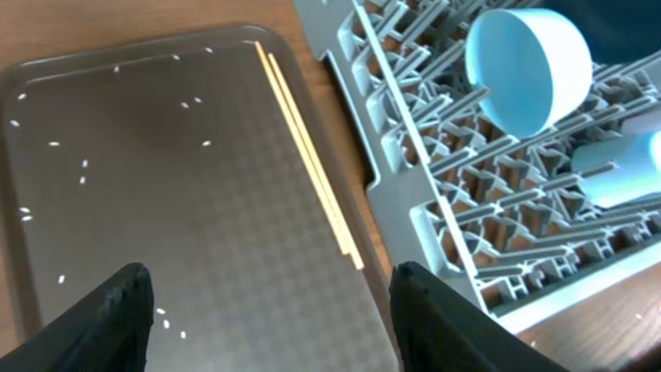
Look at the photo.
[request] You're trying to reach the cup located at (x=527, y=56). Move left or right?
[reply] right
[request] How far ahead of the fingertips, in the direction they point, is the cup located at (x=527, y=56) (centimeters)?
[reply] about 27.8 cm
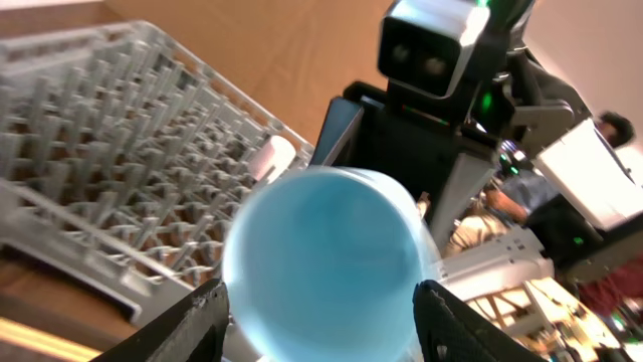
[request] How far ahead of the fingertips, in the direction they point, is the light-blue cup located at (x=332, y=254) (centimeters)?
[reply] about 4.2 cm
